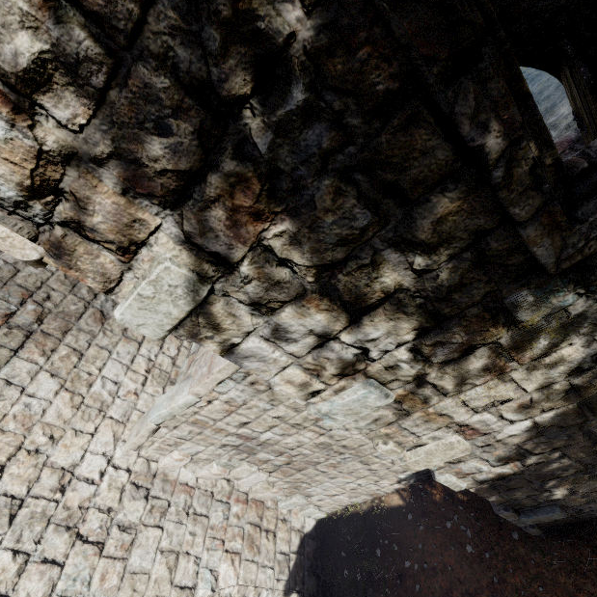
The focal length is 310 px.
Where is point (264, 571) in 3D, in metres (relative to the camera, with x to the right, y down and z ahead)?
(-0.75, 6.06, 6.76)

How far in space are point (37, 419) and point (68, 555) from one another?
226 centimetres

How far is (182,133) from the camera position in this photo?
4.26 feet

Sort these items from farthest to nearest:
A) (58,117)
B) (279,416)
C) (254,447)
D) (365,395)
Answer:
(254,447), (279,416), (365,395), (58,117)

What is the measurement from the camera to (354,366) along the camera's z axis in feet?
7.51

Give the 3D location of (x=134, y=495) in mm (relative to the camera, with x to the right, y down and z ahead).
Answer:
(-3151, 3782, 5864)

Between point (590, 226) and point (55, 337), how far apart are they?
8.17m

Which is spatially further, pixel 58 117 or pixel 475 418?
pixel 475 418

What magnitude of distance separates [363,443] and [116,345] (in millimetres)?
5881

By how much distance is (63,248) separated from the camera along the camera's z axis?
5.39 ft

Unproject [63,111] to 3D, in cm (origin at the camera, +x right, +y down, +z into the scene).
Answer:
(-94, -75, 125)

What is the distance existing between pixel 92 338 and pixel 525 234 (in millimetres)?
7943

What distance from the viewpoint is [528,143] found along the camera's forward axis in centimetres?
129

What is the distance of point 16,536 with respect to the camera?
14.9 feet

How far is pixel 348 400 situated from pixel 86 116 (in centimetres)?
235

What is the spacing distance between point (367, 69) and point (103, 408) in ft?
24.2

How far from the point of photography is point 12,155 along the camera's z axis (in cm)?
135

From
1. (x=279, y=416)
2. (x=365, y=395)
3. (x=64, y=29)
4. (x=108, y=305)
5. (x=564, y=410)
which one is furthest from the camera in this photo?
(x=108, y=305)

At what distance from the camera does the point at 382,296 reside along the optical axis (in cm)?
186

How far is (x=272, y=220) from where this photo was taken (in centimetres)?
155

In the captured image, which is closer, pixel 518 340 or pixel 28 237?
pixel 28 237

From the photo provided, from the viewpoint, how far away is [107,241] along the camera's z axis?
1.62 meters
